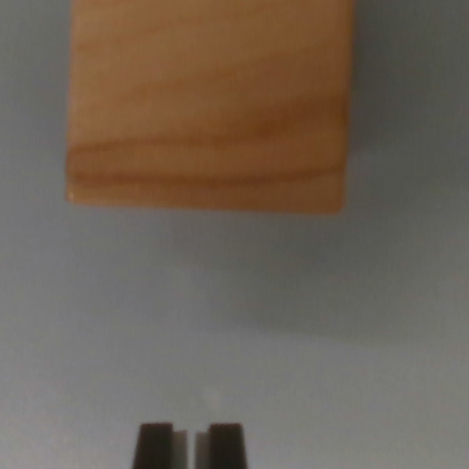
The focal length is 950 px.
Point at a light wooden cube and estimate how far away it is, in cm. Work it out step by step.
Position in the image: (209, 72)
Opposite edges: (70, 66), (350, 76)
Span in pixels = sqrt((350 - 70)^2 + (76 - 66)^2) = 280 px
Actual span: about 4.3 cm
Distance = focal length * actual span / span in pixels = 950 * 4.3 / 280 = 14.6 cm
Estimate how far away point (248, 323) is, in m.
0.193
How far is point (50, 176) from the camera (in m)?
0.192
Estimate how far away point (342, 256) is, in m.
0.192
